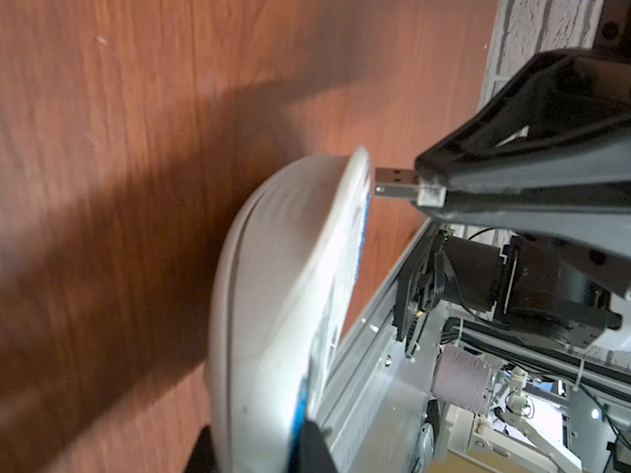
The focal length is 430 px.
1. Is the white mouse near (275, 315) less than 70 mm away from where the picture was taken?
no
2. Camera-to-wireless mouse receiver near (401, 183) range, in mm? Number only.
132
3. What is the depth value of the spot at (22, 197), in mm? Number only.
68
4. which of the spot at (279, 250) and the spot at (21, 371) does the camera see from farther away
spot at (279, 250)
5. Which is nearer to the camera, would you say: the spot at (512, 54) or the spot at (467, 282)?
spot at (467, 282)
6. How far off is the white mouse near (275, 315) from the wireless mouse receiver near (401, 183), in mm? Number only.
60
